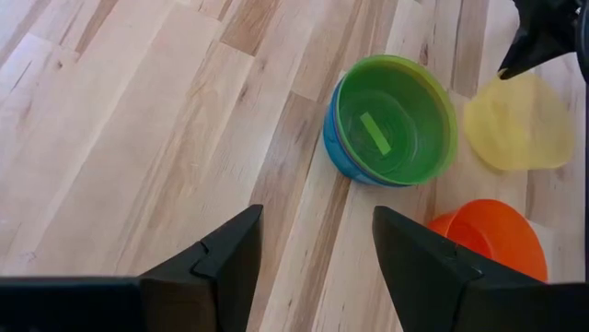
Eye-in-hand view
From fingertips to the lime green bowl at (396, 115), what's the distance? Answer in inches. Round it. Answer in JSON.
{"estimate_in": 9}
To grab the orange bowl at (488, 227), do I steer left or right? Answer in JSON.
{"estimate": "right"}
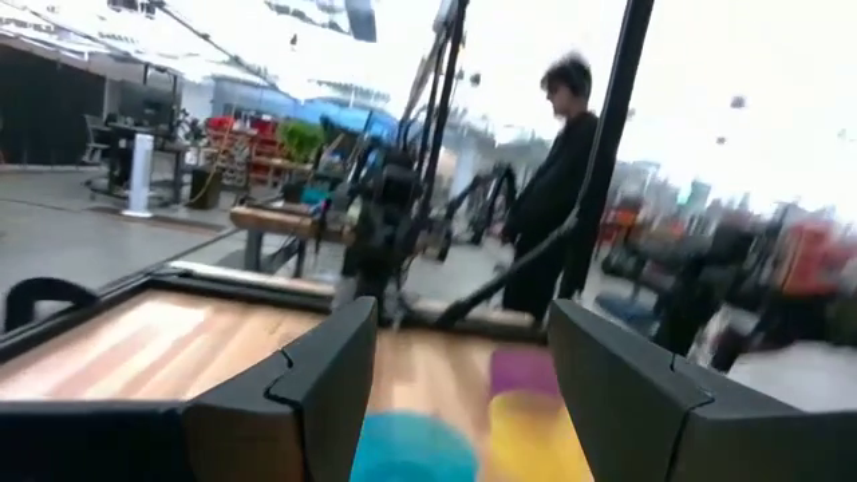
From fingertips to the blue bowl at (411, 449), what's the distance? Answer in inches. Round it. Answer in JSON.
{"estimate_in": 14}
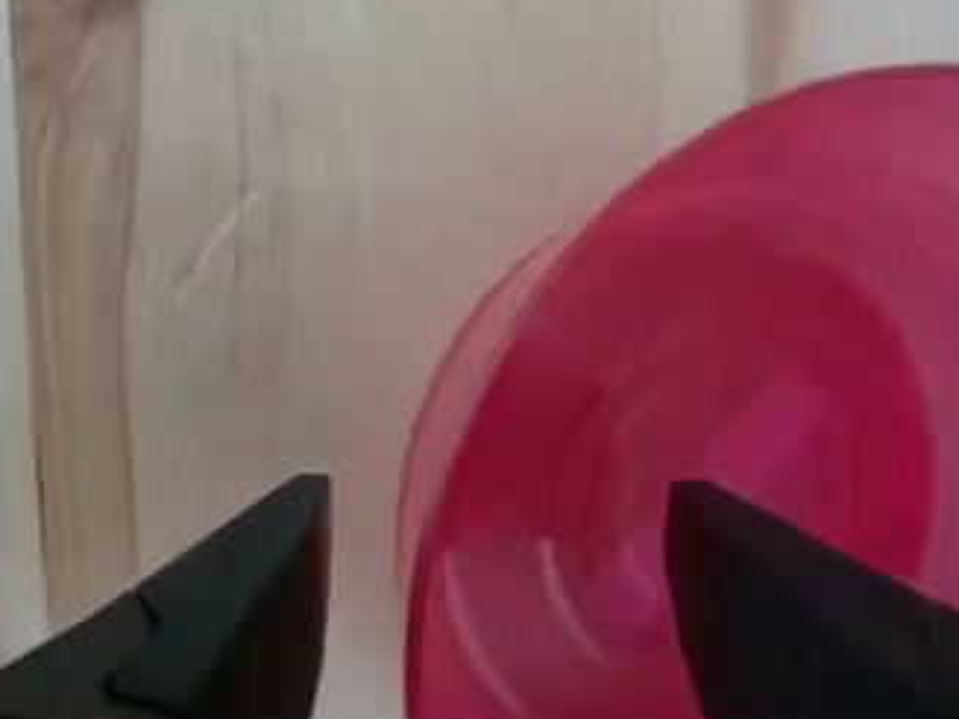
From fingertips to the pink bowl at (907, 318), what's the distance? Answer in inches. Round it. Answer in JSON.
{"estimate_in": 3}
